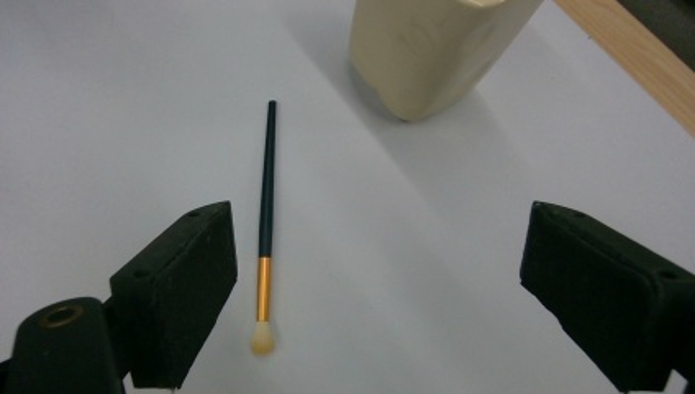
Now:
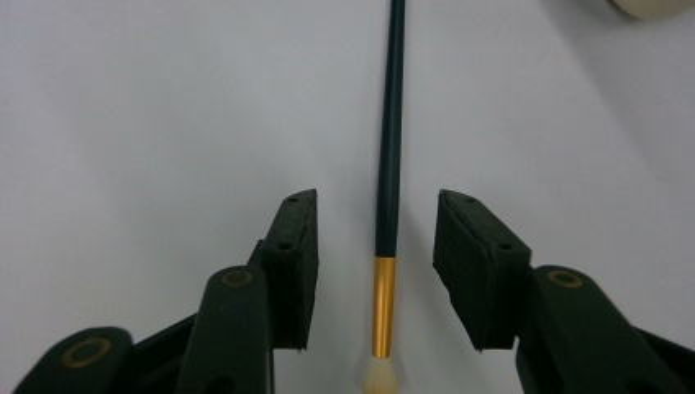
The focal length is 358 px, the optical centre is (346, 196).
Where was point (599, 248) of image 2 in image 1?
[398, 246]
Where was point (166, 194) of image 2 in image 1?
[123, 225]
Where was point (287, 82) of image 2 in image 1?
[206, 158]
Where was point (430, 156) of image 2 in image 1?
[292, 197]
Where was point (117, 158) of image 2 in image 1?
[93, 205]
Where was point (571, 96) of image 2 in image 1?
[375, 161]
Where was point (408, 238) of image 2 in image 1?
[280, 246]
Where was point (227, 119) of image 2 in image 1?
[167, 179]
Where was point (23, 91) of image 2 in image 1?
[35, 167]
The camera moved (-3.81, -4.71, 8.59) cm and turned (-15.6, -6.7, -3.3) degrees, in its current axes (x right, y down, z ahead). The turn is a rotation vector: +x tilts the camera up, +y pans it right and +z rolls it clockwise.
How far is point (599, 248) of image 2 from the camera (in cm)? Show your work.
Match in image 1: (398, 246)
Lens distortion: small
Corrected for the turn = (398, 246) rotated by (15.6, 6.7, 3.3) degrees = (442, 152)
Parallax in x = 442 - 599 = -157 px
Pixels from centre = 442 - 346 = 96 px
Depth = (focal length · move right - pixels from centre · move ahead) / parallax = (358 · (-3.81) - 96 · 8.59) / (-157) = (-1363.98 - 824.64) / (-157) = -2188.62 / (-157) = 13.9 cm
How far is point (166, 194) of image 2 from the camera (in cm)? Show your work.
Match in image 1: (123, 225)
Lens distortion: small
Corrected for the turn = (123, 225) rotated by (15.6, 6.7, 3.3) degrees = (175, 117)
Parallax in y = 117 - 194 = -77 px
Pixels from centre = 117 - 196 = -79 px
Depth = (focal length · move down - pixels from centre · move ahead) / parallax = (358 · (-4.71) - (-79) · 8.59) / (-77) = (-1686.18 - (-678.61)) / (-77) = -1007.57 / (-77) = 13.1 cm
